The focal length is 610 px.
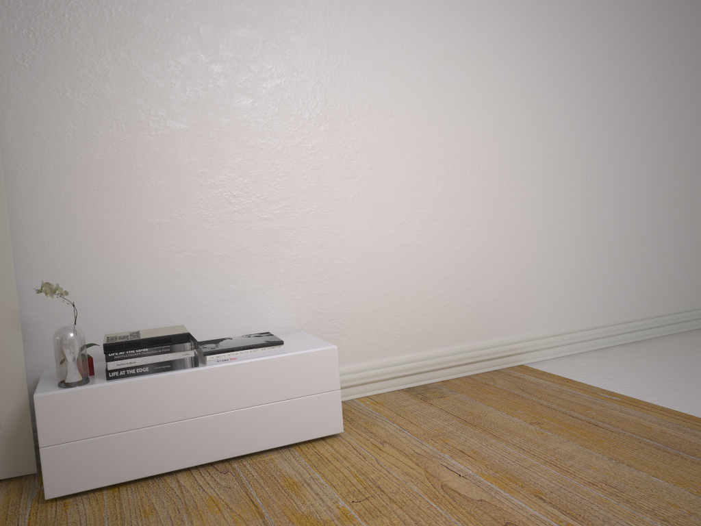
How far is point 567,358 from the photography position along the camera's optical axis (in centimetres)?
394

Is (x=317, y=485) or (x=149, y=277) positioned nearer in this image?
(x=317, y=485)

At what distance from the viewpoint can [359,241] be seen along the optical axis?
3317 mm

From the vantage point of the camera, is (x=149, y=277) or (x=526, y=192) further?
(x=526, y=192)

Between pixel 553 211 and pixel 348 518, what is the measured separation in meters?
2.53

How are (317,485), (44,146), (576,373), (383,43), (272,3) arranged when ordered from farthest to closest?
1. (576,373)
2. (383,43)
3. (272,3)
4. (44,146)
5. (317,485)

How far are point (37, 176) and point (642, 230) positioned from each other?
369cm

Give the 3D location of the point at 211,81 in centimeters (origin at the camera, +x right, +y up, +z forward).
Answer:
(-79, 89, 295)

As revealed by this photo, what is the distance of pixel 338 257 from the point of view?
10.7ft

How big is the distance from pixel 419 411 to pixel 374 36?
201cm

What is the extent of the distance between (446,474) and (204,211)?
1.67 metres

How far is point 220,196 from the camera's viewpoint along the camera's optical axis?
2.99 m

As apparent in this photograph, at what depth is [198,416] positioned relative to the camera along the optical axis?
2.48m

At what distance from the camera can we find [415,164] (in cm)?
345

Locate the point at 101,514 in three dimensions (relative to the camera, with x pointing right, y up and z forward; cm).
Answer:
(-97, -89, 216)

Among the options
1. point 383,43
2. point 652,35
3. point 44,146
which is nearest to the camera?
point 44,146

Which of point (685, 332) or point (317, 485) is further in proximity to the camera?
point (685, 332)

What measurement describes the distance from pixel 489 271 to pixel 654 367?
112cm

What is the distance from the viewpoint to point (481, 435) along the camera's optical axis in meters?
2.66

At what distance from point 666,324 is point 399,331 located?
213 centimetres

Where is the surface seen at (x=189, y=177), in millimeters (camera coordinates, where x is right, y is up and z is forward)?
(-896, 415, 2928)

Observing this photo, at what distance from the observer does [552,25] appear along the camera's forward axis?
3817mm

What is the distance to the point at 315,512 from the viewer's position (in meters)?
2.07
